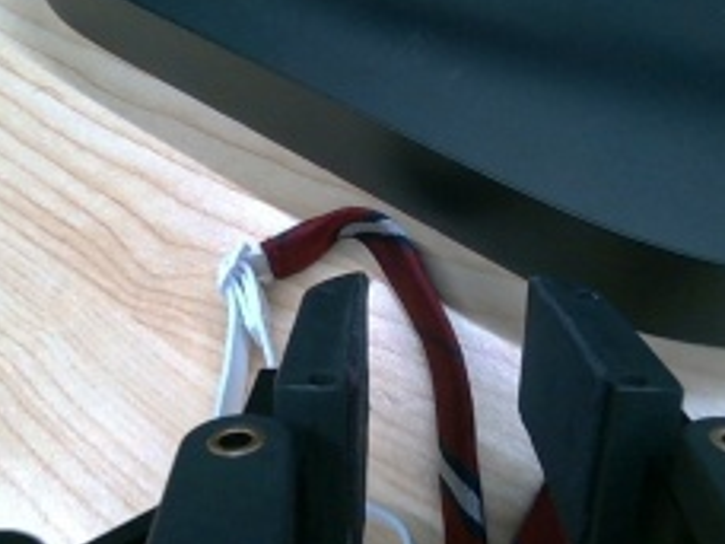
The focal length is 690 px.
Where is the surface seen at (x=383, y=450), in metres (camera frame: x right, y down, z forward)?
(0.004, 0.034, 0.132)

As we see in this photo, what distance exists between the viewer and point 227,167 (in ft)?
0.560

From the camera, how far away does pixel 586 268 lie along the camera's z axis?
0.126 m

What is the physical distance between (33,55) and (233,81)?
7.8 cm

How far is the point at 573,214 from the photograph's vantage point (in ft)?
0.379

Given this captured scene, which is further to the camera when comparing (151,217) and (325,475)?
(151,217)

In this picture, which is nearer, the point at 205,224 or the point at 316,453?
the point at 316,453

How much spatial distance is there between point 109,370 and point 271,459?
0.301 ft

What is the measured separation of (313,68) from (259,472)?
5.31 inches

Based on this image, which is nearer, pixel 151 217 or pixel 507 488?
pixel 507 488

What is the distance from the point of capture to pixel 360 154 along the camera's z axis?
5.80 inches

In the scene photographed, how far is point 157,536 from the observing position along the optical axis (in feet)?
0.187

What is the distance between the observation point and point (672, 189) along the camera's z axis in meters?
0.149

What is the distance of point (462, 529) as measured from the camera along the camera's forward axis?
120 millimetres

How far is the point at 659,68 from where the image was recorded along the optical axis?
16.5 cm

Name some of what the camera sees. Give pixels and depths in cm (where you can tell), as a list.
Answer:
- dark red striped strap [449,405]: 13.2 cm
- white cord [240,310]

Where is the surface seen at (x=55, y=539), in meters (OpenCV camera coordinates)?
(-0.058, 0.051, 0.130)

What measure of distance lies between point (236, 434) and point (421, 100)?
118mm
